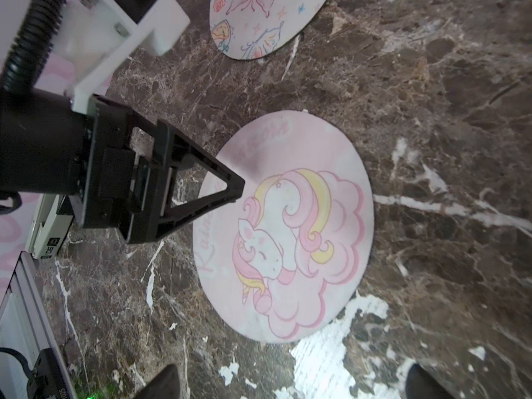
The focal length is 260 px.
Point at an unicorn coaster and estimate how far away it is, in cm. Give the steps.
Pixel: (281, 246)
Endpoints: (248, 336), (323, 120)
Span in pixels = sqrt((323 - 248)**2 + (336 - 120)**2) = 229 px
True span ~ 17.8 cm
Distance from the camera = focal length * true span / span in pixels = 260 * 17.8 / 229 = 20.2 cm
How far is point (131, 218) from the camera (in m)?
0.144
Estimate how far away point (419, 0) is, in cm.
18.4
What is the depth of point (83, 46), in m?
0.145
